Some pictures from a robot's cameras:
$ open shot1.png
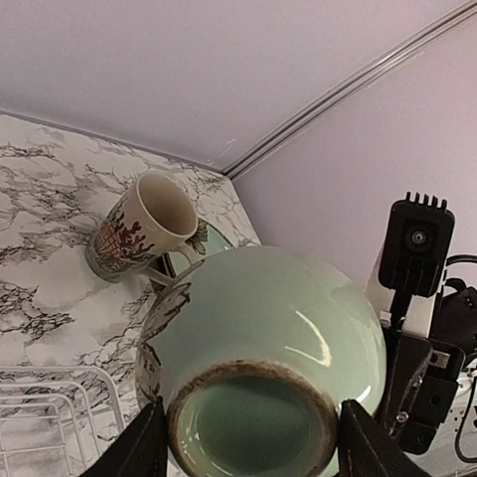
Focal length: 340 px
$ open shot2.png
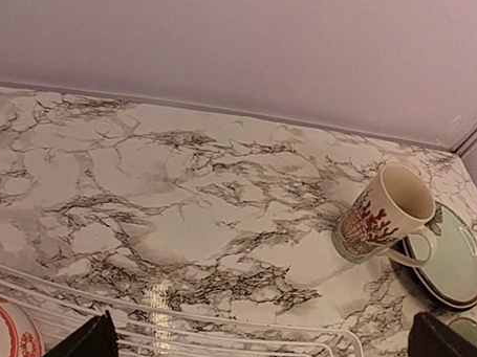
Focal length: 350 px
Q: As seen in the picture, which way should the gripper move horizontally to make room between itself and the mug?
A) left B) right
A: A) left
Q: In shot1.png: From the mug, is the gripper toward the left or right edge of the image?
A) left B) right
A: B) right
